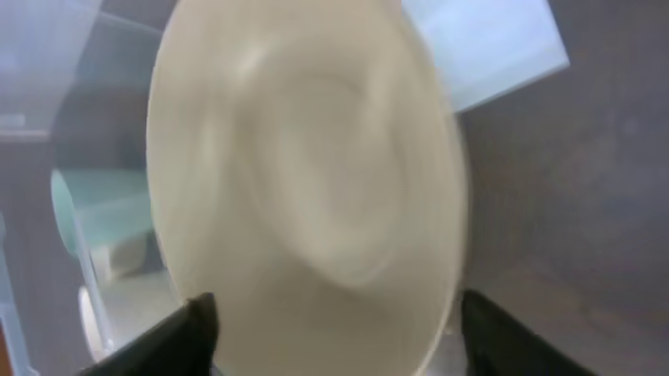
Prompt: Question for the scene: gripper goes 8.4 cm ahead in its facing direction — is the round cream plate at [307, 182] still beyond it?
Response: Yes.

Prompt: To grab the round cream plate, do I steer left or right? Tell me briefly.
Response: From what I can see, left.

